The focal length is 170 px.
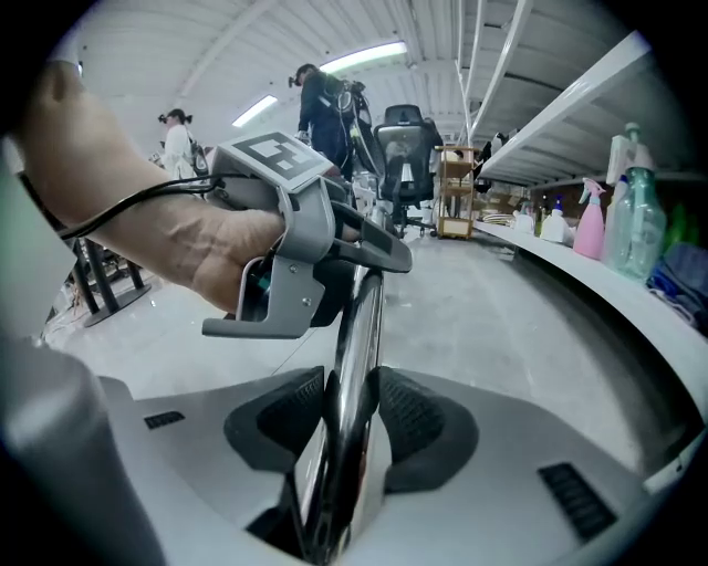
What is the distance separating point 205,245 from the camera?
0.367 feet

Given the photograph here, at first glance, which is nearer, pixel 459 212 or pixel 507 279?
pixel 507 279

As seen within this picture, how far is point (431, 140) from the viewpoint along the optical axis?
105.5cm

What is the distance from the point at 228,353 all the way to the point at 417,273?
0.651 meters

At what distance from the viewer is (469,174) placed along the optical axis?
110.7cm

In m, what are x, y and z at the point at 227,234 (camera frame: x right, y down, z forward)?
(-0.101, -0.043, 0.113)

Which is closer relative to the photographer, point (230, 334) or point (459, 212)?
point (230, 334)

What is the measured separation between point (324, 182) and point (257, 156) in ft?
0.196

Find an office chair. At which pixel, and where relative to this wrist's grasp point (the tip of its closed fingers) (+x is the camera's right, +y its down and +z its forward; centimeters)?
(403,149), offset (42.7, -120.7, 102.5)

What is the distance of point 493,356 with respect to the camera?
24.2 cm

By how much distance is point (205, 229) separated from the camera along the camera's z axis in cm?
11.2

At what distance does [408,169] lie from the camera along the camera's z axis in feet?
3.943

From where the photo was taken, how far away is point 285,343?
1.057 ft

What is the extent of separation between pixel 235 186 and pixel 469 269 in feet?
2.688

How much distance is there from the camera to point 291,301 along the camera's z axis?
115 mm

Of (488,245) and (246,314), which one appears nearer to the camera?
(246,314)

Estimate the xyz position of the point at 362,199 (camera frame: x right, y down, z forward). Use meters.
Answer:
(0.237, -2.238, 3.945)

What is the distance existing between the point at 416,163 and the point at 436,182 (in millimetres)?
442
